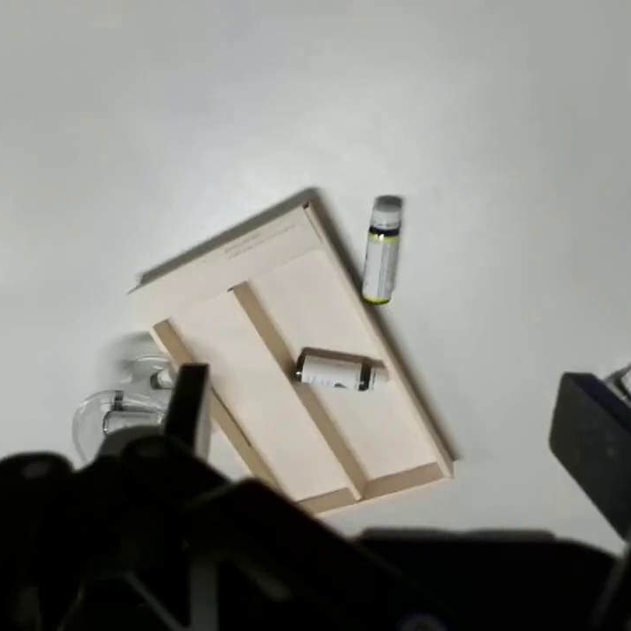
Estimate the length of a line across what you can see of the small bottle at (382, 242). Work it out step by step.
True size: about 8.9 cm
Edge pixels: (375, 303), (389, 195)
Apparent size = sqrt((389 - 375)^2 + (303 - 195)^2) = 109 px
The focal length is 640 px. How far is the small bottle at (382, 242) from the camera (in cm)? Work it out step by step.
Depth = focal length * true size / apparent size = 640 * 8.9 / 109 = 52.3 cm
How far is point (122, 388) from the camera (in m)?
0.642
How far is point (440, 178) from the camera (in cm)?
48.9
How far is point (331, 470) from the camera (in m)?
0.628
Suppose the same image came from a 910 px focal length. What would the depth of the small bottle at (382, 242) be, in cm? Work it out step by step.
Depth = focal length * true size / apparent size = 910 * 8.9 / 109 = 74.3 cm
